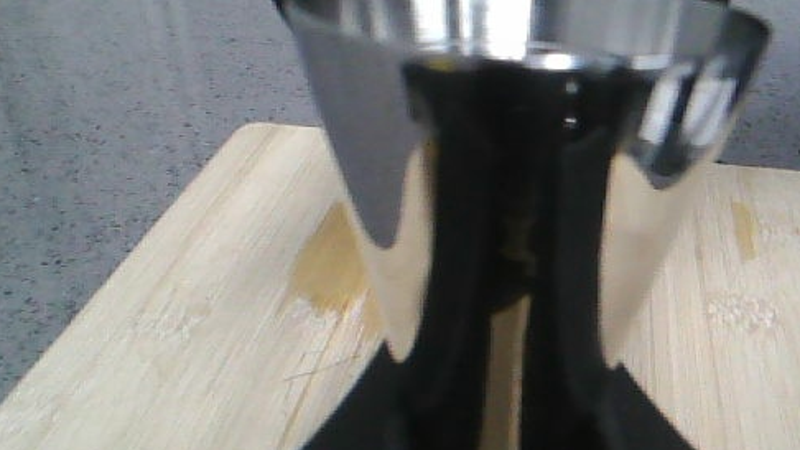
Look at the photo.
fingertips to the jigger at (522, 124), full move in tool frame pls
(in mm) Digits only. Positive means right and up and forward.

(2, 53, -42)

